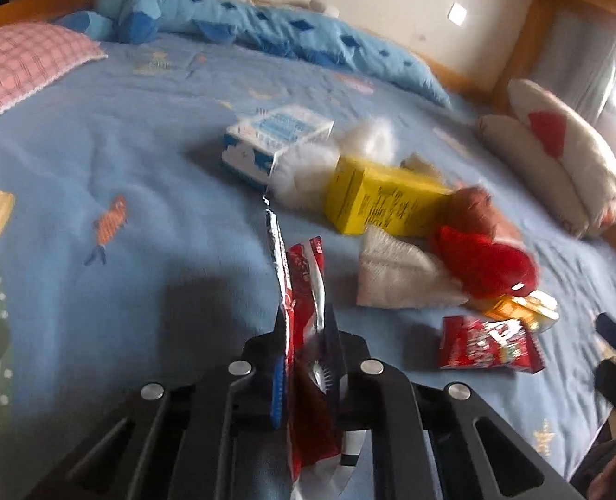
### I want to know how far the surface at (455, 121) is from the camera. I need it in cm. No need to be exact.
88 centimeters

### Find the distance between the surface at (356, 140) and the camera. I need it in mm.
223 millimeters

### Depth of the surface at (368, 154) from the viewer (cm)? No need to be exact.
22 centimeters

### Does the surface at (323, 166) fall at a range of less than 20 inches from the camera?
Yes

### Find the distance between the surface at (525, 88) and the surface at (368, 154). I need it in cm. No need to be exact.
88 centimeters

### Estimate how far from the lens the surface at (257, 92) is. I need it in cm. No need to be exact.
43 centimeters

